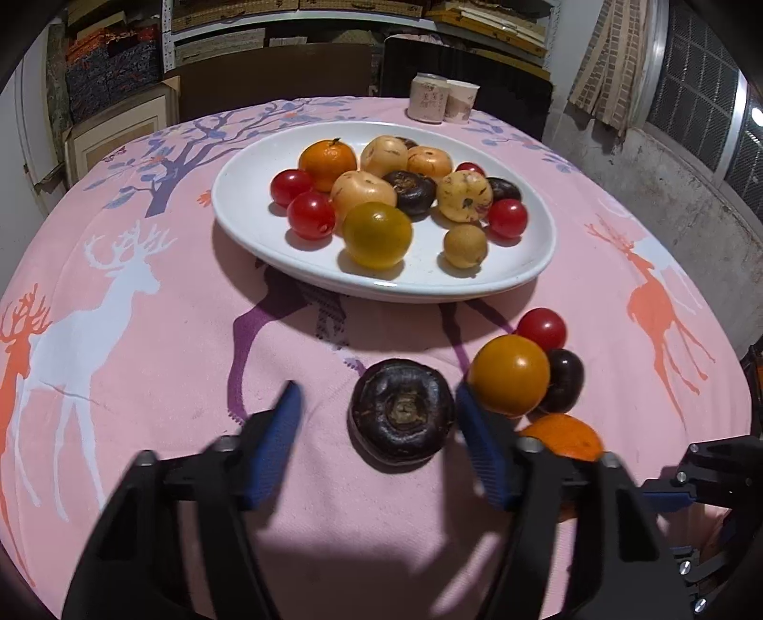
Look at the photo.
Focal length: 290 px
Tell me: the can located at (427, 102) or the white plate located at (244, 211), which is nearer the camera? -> The white plate
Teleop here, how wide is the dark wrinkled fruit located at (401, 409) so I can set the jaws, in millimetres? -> ~39 mm
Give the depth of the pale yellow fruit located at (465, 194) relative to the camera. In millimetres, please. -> ~182 mm
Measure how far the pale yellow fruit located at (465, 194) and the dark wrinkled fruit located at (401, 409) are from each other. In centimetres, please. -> ~14.9 cm
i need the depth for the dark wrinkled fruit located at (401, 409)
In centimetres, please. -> ~10.4 cm
